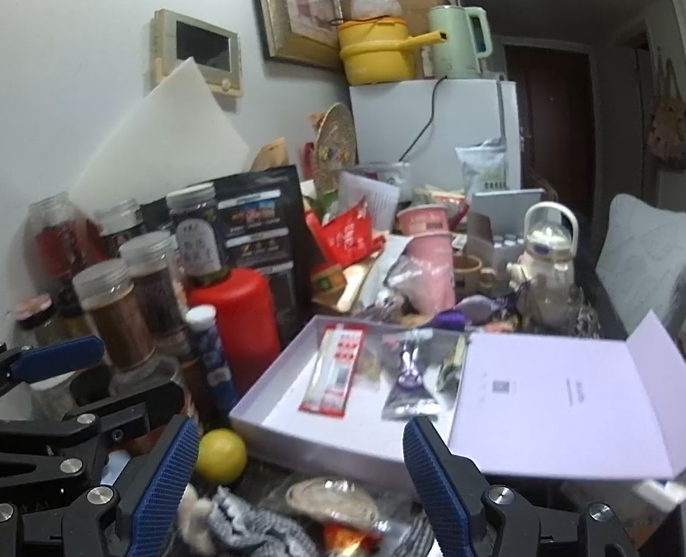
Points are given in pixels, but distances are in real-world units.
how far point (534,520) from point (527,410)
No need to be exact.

About 0.29 metres apart.

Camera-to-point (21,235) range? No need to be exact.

Maybe 0.33 metres.

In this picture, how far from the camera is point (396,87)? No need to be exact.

Roughly 1.01 metres.

